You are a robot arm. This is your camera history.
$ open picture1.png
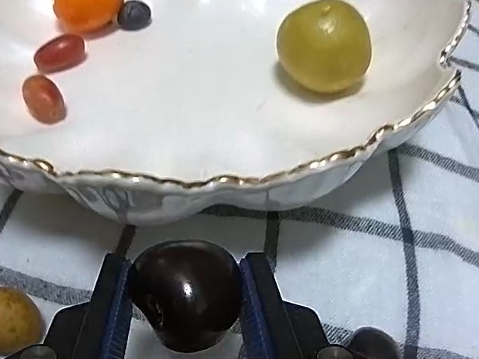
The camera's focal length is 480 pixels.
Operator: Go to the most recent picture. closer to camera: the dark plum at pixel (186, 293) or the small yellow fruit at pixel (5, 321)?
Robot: The dark plum
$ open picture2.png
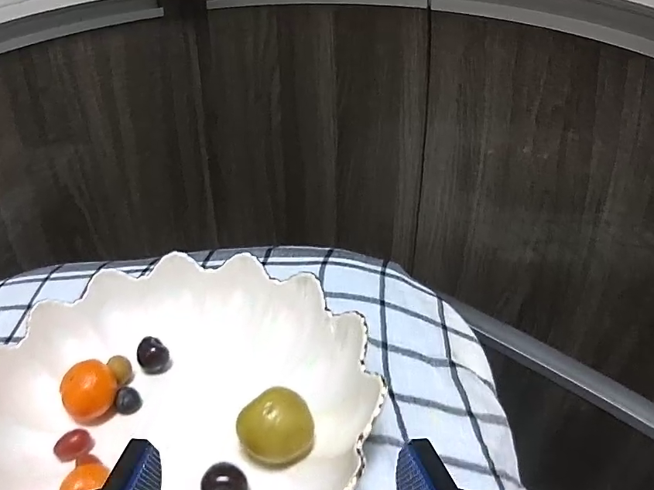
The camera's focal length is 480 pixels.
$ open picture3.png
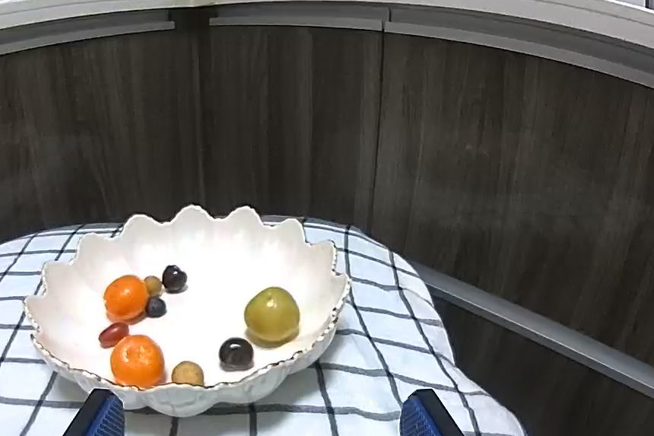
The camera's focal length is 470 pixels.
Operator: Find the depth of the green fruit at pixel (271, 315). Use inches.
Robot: Roughly 15.4 inches
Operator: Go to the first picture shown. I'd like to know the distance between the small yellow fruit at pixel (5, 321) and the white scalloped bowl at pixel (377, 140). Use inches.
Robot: Roughly 5.6 inches
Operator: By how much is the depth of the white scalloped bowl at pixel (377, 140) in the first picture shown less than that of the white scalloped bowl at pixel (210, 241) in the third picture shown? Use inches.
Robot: 14.2 inches
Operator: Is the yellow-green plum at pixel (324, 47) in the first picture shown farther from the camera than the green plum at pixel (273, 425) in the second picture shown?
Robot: No
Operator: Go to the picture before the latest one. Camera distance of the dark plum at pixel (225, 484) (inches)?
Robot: Roughly 10.5 inches
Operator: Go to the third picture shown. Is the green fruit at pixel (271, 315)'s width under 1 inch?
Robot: No
